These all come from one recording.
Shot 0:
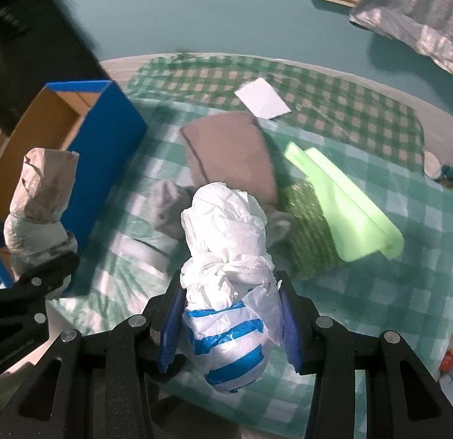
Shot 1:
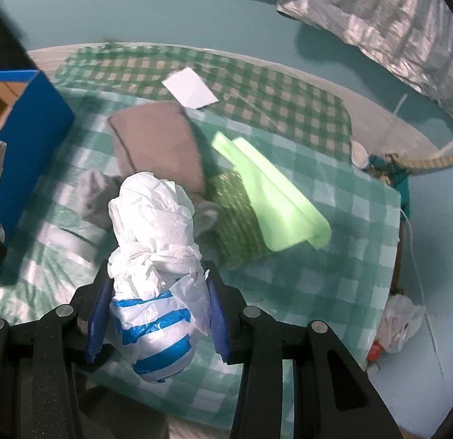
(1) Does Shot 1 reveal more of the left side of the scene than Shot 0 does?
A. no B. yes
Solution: A
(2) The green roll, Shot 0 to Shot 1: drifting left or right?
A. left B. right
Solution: A
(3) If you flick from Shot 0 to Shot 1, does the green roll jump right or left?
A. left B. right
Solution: A
